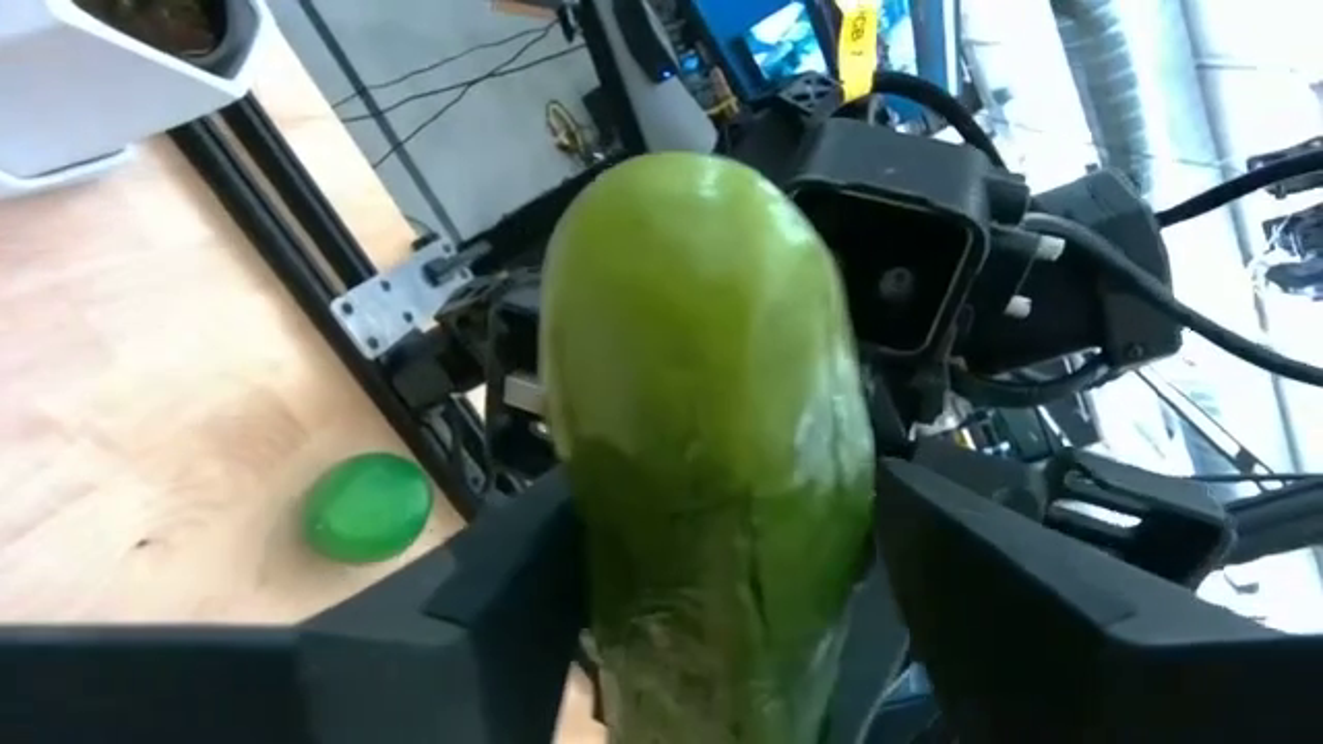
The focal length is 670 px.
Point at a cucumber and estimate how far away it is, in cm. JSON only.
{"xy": [699, 364], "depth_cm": 7.5}
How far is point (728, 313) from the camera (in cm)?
7.4
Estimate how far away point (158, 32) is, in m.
0.305
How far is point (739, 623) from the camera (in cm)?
8.1
